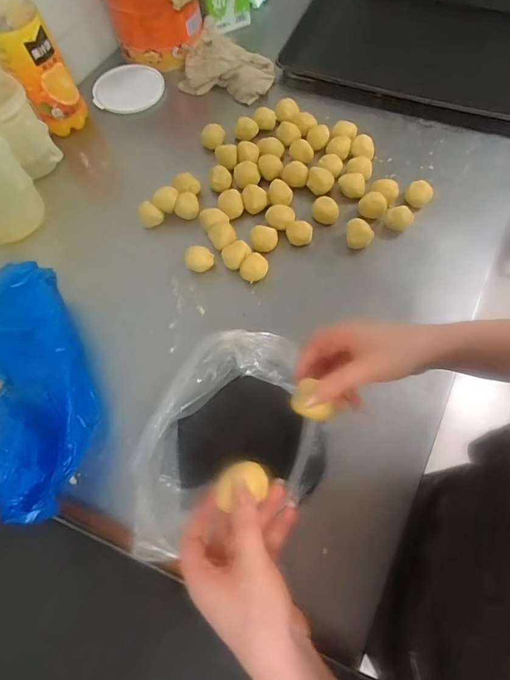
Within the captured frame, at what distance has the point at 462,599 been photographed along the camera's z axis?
32.4cm

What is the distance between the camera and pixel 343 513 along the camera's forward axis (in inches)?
22.59

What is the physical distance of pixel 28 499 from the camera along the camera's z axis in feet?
1.568

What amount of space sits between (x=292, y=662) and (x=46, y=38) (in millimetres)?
870

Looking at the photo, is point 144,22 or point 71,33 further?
point 71,33

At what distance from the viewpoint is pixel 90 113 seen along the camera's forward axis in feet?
2.846

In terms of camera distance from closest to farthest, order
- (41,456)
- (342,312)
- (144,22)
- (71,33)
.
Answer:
(41,456), (342,312), (144,22), (71,33)

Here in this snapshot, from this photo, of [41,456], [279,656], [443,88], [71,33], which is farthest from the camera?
[443,88]

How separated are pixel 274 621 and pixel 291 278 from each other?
0.466 metres

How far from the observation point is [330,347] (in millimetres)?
434

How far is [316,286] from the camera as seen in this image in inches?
26.75

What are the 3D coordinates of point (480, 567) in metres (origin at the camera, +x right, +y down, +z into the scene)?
(0.165, 0.165, 0.312)

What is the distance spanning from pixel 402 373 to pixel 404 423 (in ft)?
0.643

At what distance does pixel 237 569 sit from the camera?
0.332m

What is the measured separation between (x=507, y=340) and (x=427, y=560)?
0.805 ft

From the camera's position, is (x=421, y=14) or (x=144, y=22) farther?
(x=421, y=14)

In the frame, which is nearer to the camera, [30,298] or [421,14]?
[30,298]

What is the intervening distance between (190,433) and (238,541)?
0.216m

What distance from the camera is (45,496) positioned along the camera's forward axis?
48.5 centimetres

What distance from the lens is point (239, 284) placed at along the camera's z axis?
682 millimetres

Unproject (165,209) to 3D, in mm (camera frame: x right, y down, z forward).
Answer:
(-139, -210, 719)

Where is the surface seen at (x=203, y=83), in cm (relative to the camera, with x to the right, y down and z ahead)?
(-9.5, -49.6, 85.4)

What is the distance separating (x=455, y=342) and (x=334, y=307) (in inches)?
11.84
